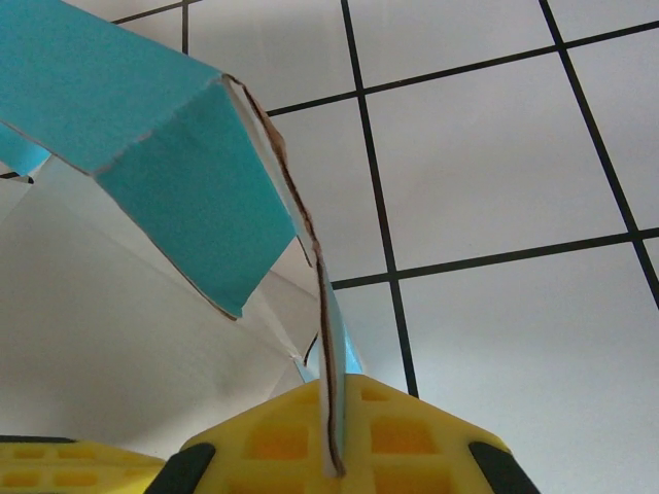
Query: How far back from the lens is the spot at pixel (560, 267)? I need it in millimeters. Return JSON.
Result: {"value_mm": 167}
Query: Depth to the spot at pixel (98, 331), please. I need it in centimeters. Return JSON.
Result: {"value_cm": 20.0}
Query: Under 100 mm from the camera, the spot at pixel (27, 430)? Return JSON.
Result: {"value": false}
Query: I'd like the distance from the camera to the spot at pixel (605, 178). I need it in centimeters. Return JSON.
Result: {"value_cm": 17.4}
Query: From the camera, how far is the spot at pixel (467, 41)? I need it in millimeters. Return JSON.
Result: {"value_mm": 209}
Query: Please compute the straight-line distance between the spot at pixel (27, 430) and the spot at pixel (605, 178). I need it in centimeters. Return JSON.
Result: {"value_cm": 28.8}
